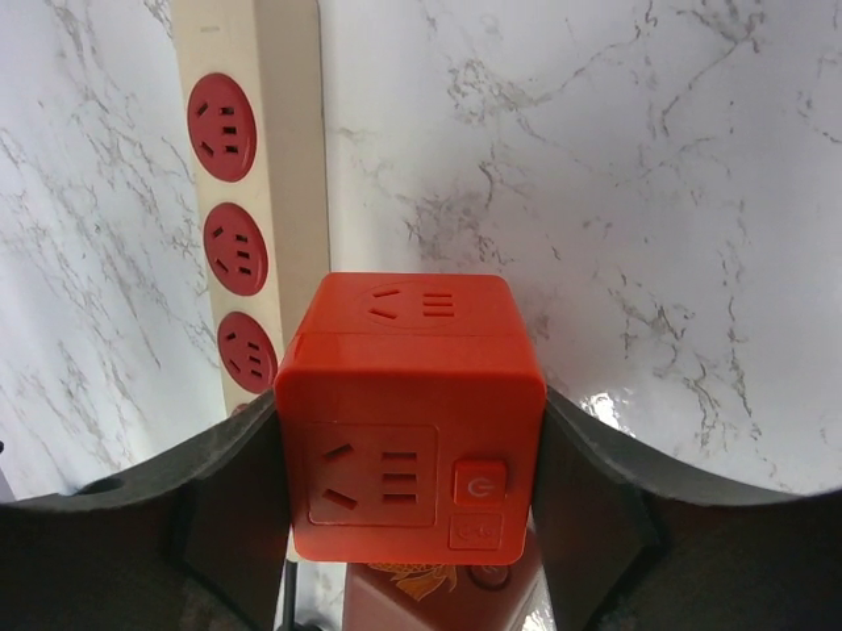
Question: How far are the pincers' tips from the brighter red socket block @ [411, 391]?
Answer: 1.5in.

